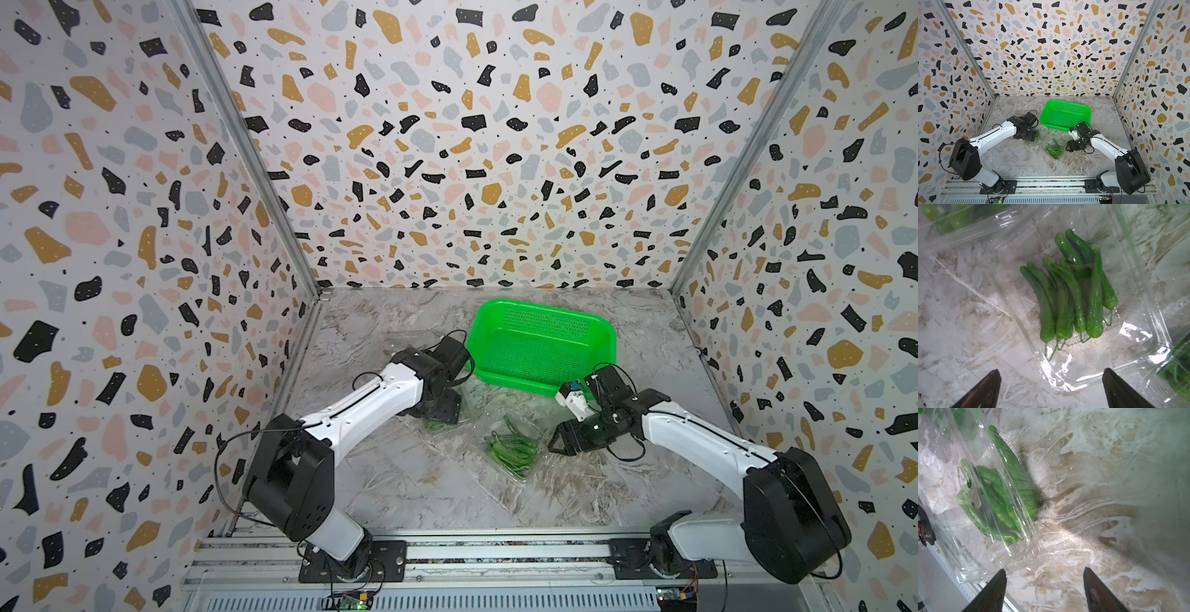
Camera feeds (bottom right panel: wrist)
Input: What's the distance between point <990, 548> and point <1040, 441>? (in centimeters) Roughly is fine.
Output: Approximately 19 centimeters.
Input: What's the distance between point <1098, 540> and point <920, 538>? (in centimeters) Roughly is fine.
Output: Approximately 52 centimeters.
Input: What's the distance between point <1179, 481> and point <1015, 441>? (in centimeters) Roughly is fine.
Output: Approximately 17 centimeters.
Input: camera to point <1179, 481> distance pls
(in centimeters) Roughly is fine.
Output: Approximately 10 centimeters.
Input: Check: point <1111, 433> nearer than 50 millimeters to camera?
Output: No.
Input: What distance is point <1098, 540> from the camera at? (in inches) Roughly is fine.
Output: Approximately 5 inches.
